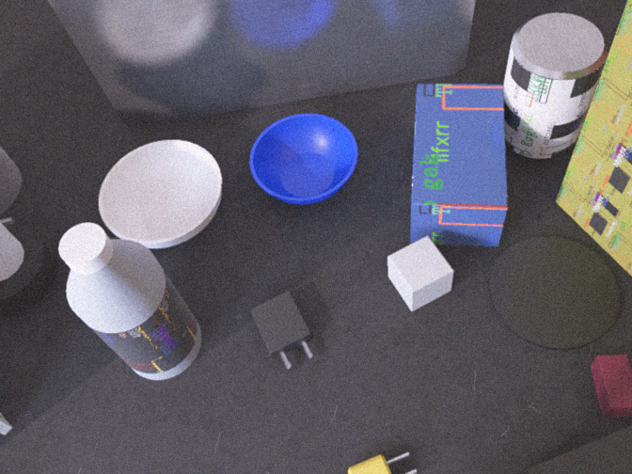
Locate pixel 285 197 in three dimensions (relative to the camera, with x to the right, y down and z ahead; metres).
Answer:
(-0.027, -0.034, 0.579)

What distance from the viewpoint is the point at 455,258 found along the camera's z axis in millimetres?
569

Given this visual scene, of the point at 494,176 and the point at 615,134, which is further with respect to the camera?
the point at 494,176

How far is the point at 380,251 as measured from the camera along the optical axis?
22.84 inches

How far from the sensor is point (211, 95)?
653 mm

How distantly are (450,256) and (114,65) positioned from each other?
343mm

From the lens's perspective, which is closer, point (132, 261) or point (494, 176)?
point (132, 261)

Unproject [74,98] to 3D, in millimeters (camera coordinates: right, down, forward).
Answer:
(-260, -149, 717)

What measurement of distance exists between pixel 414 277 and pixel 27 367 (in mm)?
331

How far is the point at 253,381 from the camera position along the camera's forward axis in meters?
0.533

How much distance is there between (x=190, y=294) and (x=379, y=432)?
0.655 feet

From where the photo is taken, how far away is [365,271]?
0.572 meters

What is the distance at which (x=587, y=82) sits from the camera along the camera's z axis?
0.527 m

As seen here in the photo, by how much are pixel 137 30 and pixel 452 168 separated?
289 millimetres

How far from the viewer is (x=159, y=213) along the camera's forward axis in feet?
2.039

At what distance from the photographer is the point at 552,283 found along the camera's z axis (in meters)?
0.543
